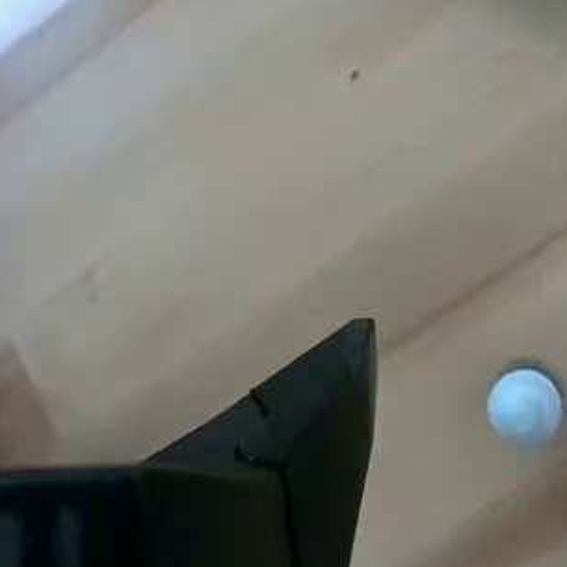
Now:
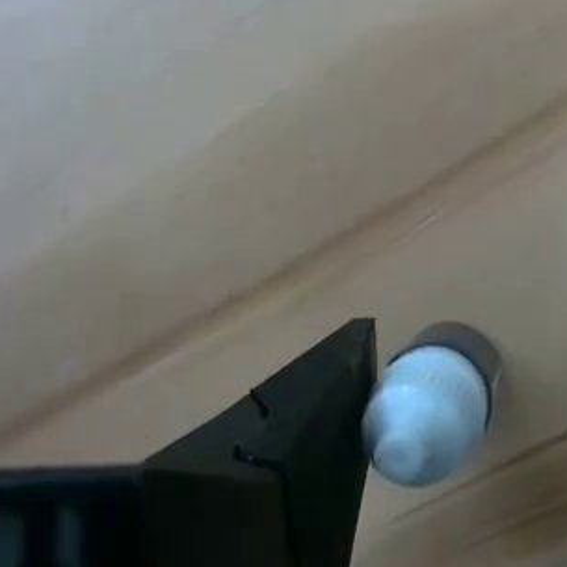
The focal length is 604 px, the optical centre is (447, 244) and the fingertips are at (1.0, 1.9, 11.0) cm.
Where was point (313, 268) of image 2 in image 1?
[421, 335]
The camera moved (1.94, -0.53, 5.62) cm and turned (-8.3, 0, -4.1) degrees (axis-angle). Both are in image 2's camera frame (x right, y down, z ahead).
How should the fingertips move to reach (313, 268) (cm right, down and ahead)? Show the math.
In image 1: (421, 335)
Lens distortion: small
With the camera's turn undone = (421, 335) rotated by (8.3, 0, 4.1) degrees = (418, 245)
Shift in x = 418 - 313 = 105 px
Pixels from centre = 418 - 447 = -29 px
Depth = (focal length · move right - pixels from centre · move ahead) / shift = (604 · 1.94 - (-29) · 5.62) / 105 = (1171.76 - (-162.98)) / 105 = 1334.74 / 105 = 12.7 cm
Right of the camera = (x - centre x) · depth / focal length = (313 - 447) · 12.7 / 604 = -2.8 cm
Down from the camera = (y - centre y) · depth / focal length = (268 - 244) · 12.7 / 604 = 0.5 cm
Offset = (right, down, depth) - fingertips = (-2.8, 0.5, 12.7) - (1.0, 1.9, 11.0) = (-3.8, -1.4, 1.7) cm
If I closed now, would that point be between the fingertips? no
